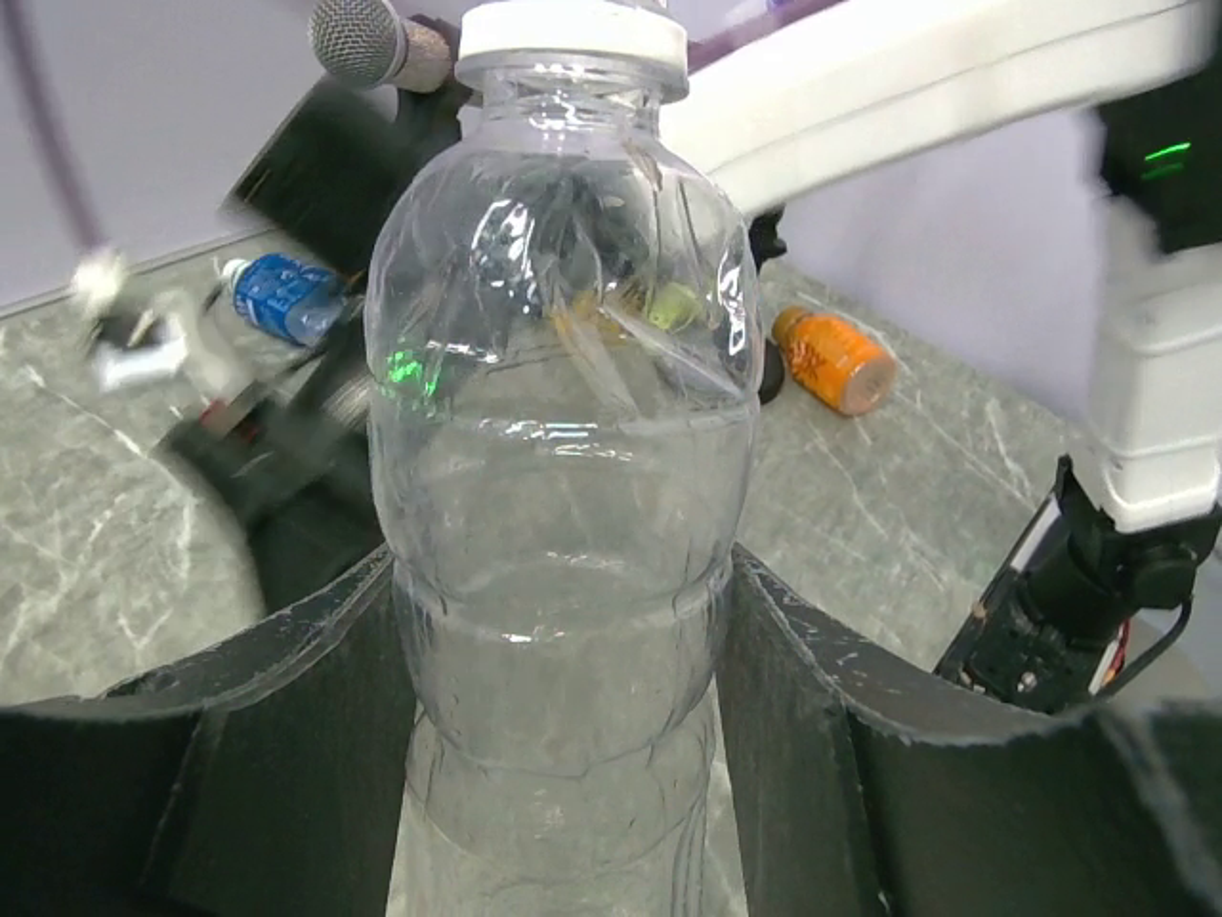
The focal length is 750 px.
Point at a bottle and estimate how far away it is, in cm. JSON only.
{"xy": [566, 339], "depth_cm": 9.2}
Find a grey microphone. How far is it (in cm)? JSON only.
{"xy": [367, 46], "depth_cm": 40.5}
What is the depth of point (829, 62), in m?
0.250
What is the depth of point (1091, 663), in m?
0.511
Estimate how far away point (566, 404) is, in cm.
9.3
